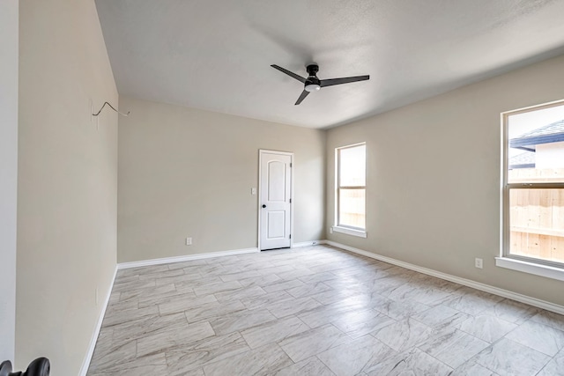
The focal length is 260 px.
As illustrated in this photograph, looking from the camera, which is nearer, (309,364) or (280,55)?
(309,364)

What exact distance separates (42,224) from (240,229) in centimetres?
386

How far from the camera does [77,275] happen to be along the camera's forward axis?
1592 millimetres

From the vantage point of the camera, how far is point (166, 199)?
4.23 meters

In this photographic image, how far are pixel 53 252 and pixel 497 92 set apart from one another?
4369 millimetres

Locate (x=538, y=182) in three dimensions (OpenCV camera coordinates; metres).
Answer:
(2.87, -0.06, 2.89)

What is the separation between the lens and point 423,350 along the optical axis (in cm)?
203

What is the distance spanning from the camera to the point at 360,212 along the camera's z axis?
516 cm

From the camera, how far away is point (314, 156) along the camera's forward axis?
5.80 m

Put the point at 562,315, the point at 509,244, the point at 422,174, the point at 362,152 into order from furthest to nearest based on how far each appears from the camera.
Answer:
the point at 362,152 > the point at 422,174 > the point at 509,244 > the point at 562,315

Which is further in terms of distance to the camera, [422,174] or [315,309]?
[422,174]

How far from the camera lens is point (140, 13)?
2123 millimetres

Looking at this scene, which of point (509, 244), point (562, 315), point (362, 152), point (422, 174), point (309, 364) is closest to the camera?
point (309, 364)

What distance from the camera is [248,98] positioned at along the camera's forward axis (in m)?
3.93

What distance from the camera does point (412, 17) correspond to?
6.92 feet

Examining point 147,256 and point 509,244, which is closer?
point 509,244

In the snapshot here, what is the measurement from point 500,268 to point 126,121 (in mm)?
5434

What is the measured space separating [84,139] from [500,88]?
426 centimetres

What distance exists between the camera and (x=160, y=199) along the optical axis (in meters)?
4.20

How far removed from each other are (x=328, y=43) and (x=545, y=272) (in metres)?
3.27

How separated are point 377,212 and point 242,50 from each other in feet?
11.5

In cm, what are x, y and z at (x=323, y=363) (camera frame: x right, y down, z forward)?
(31, 128, 189)

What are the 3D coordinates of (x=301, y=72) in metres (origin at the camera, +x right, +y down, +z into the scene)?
(0.24, -1.38, 3.09)
